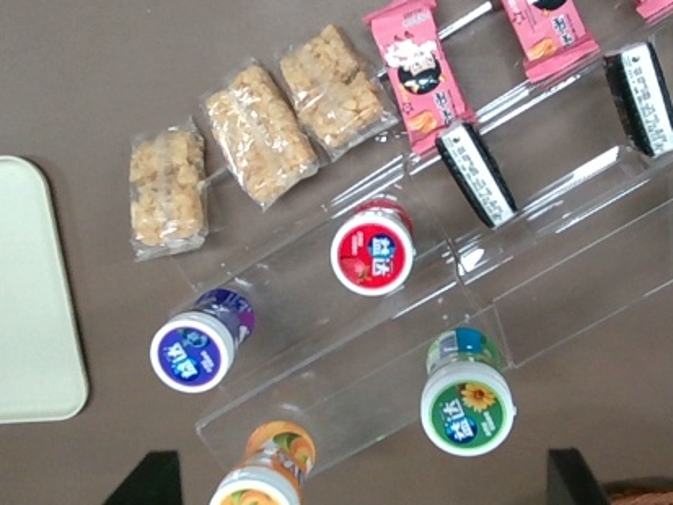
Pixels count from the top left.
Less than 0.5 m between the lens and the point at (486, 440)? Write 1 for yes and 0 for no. 1
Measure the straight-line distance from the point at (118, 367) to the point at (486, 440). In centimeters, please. Around 42 cm
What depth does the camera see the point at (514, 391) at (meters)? Around 0.60 m
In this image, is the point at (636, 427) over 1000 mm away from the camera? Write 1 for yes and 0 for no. 0
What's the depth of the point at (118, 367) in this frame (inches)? Around 26 in
